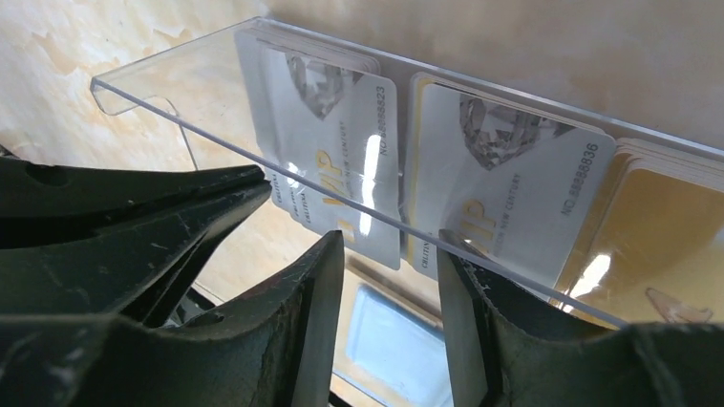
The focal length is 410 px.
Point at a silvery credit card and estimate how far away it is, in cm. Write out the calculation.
Position in the image: (506, 163)
Edges: (409, 137), (585, 214)
Size in the image = √((585 - 409)² + (214 - 137)²) = 192 px
Physical size ≈ 5.6 cm
Depth = focal length · physical size / size in the image = 410 · 5.6 / 192 = 12.0 cm
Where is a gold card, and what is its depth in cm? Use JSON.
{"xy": [694, 259], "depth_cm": 9.8}
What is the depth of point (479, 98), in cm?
11.2
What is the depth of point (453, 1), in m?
0.113
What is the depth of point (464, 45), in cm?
11.8
